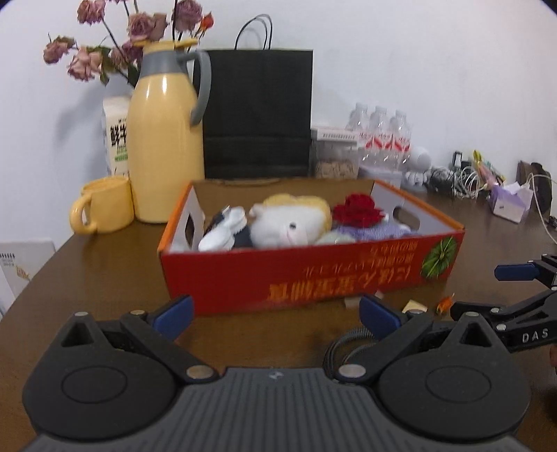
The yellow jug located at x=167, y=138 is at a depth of 36.3 cm.
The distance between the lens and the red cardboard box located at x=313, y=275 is 22.5 cm.
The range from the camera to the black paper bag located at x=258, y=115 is 50.8 cm.
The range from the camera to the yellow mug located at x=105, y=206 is 36.0 cm.
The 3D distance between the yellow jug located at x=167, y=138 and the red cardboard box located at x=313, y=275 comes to 30.7 cm.
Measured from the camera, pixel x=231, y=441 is 3.7 cm away.
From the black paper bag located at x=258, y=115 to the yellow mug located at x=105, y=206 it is 34.9 cm.
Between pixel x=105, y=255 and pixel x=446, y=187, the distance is 86.2 cm.
